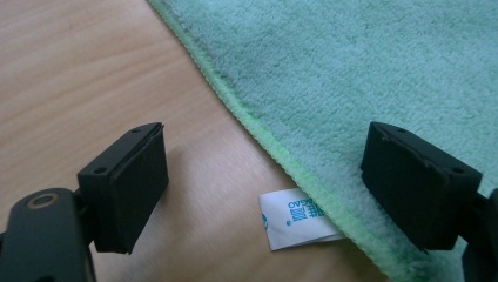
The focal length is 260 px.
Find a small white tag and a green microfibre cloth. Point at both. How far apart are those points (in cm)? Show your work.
Small white tag: pixel (297, 225), depth ~ 9.5 cm
Green microfibre cloth: pixel (317, 67), depth ~ 10.7 cm
Difference across the image ~ 6.3 cm
Depth difference = 10.7 - 9.5 = 1.2 cm
Total distance = sqrt(difference across the image**2 + depth difference**2) = sqrt(6.3**2 + 1.2**2) = 6.4 cm
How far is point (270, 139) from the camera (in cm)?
9.6
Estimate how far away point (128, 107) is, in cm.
11.4
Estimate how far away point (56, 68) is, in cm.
12.2
